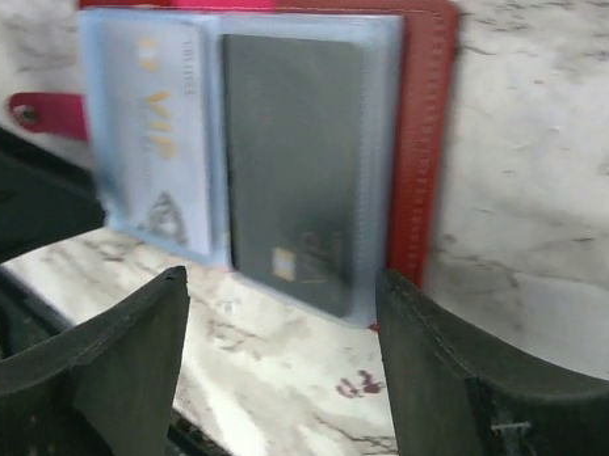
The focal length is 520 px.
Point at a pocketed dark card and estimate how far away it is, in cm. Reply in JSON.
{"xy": [292, 91], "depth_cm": 15.4}
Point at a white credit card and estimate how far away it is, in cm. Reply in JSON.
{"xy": [152, 101], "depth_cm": 19.0}
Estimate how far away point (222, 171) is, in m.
0.182
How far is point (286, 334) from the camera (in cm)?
20.7
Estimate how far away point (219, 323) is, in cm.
22.8
